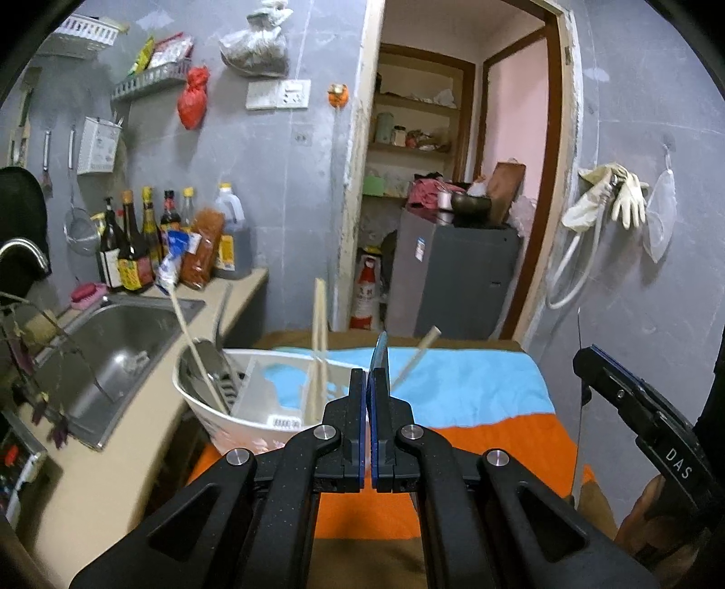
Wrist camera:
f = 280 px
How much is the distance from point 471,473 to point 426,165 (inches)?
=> 86.1 in.
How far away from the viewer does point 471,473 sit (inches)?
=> 2.5 in.
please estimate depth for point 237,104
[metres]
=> 0.554 m.
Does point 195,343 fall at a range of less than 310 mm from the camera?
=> Yes.
